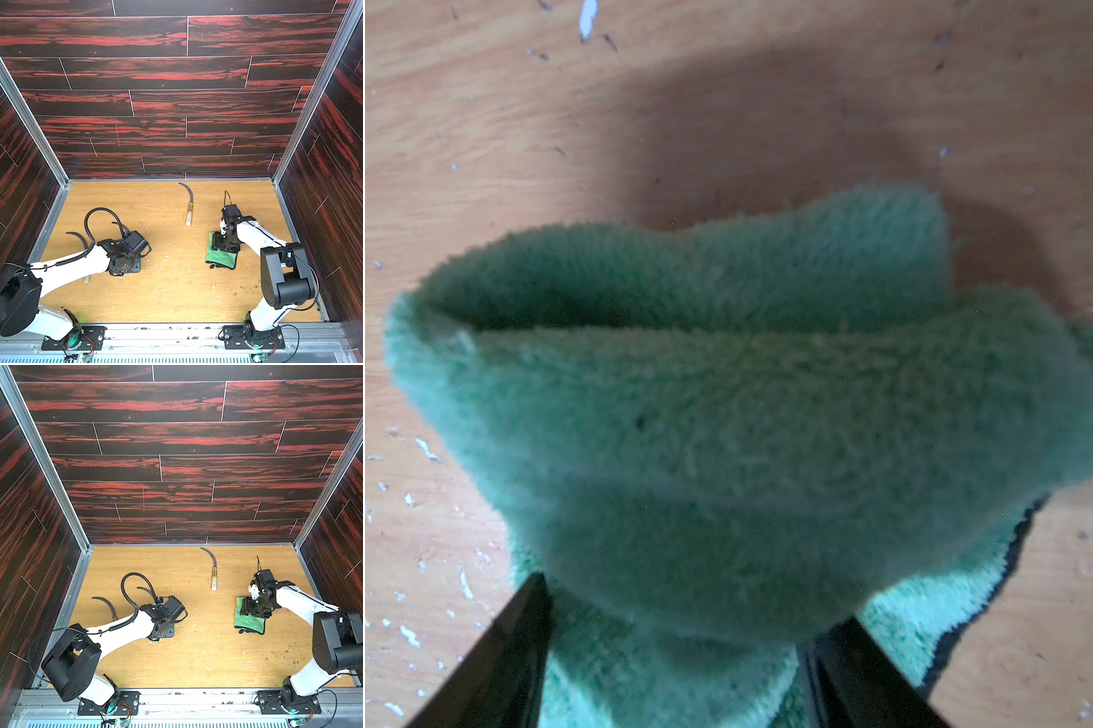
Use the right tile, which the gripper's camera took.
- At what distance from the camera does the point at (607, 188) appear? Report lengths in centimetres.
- ~10.1 centimetres.
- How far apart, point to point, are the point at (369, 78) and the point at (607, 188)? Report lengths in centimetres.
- ~7.4 centimetres.
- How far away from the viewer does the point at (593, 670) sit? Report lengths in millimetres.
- ~83 millimetres.
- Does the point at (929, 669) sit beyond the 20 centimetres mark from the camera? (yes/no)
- No.
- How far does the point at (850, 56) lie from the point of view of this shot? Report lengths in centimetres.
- ~9.3 centimetres.
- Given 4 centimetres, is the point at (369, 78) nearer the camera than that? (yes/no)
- No.
